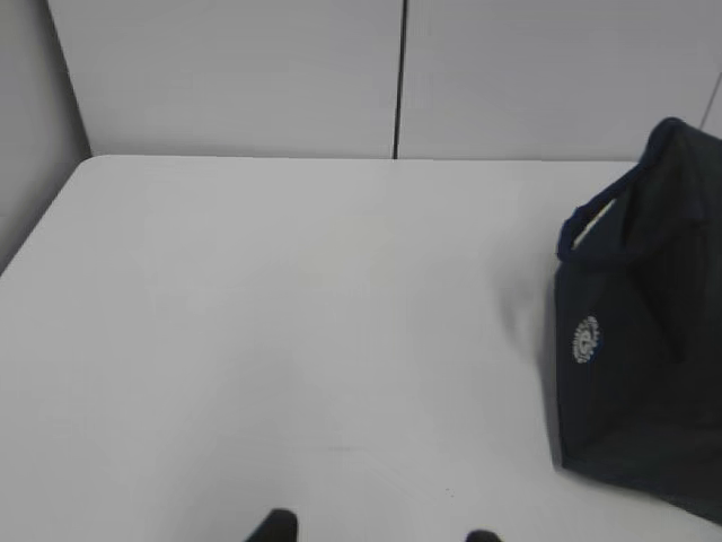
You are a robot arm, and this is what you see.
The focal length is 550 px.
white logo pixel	<586, 339>
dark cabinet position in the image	Dark cabinet not visible
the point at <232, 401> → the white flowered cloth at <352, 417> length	Not in frame
